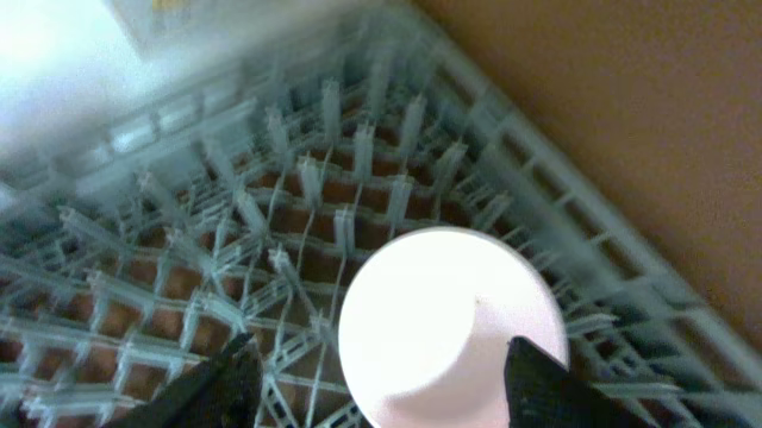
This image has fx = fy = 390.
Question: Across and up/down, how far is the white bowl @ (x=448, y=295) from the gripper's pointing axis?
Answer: right: 5 centimetres and down: 8 centimetres

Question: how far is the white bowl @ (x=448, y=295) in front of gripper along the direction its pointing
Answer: 14 centimetres

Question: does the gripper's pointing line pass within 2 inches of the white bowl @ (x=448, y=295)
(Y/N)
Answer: N

